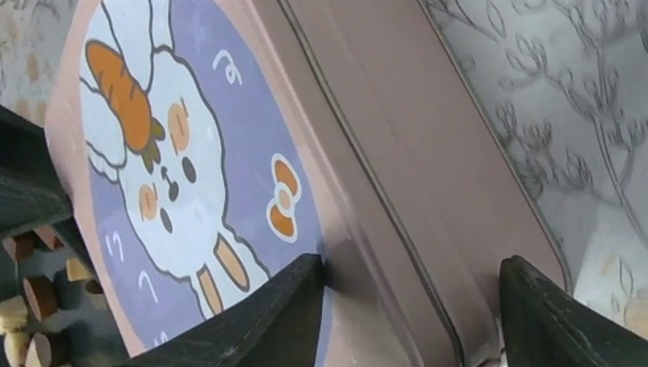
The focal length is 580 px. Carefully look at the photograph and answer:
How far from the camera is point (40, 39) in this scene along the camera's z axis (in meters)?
0.432

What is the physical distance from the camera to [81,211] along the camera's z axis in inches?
11.27

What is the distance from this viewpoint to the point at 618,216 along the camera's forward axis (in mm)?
154

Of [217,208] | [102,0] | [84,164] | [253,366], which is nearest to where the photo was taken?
[253,366]

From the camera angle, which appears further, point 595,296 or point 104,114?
point 104,114

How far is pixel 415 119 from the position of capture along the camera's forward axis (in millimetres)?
156

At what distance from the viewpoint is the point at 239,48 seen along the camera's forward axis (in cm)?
15.9

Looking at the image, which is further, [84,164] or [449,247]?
[84,164]

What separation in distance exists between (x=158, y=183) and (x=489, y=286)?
0.425 ft

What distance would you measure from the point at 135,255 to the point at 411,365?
152mm

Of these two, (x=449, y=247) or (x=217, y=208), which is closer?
(x=449, y=247)

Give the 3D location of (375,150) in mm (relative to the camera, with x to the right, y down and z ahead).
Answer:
(13, -8, 142)

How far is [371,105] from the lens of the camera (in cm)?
14.8

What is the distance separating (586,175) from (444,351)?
0.233ft

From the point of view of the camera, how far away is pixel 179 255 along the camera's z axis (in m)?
0.216

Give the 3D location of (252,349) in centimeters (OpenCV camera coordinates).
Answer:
(-1.0, 2.4, 8.6)

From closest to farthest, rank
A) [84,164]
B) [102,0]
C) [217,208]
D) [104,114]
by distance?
[217,208] → [102,0] → [104,114] → [84,164]

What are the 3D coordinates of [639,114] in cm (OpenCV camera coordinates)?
(8.6, -1.9, 14.5)

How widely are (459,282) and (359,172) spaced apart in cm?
3.6

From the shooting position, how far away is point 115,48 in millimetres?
220

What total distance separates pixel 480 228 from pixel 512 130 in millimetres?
42

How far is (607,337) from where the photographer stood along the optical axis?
0.269 feet

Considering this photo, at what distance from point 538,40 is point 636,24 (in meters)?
0.029
